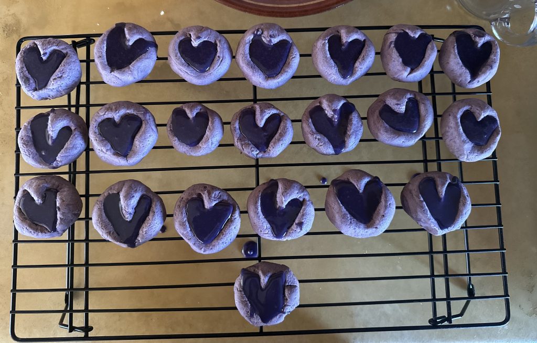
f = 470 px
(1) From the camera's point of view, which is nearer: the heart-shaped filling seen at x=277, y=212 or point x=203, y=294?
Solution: the heart-shaped filling seen at x=277, y=212
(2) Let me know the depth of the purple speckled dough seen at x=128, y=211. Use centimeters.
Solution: about 37.2 cm
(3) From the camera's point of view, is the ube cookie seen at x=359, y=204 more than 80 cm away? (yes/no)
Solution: no
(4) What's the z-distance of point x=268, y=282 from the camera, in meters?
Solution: about 0.366 m
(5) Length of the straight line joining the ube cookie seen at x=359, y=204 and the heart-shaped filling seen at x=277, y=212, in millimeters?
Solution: about 66 mm
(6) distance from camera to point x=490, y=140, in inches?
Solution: about 15.1 in
